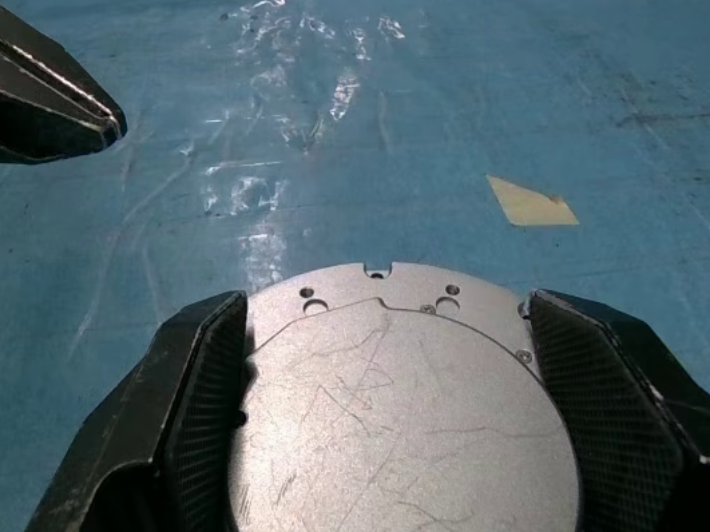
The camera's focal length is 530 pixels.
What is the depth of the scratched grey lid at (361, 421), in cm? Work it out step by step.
Real size ≈ 5.0 cm
Edges: (248, 421), (560, 421)
Apparent size = 560 − 248 = 312 px
Depth = focal length × real size ÷ apparent size = 530 × 5.0 ÷ 312 = 8.5 cm
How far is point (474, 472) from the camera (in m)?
0.078
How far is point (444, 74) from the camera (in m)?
0.259
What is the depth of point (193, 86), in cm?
25.3
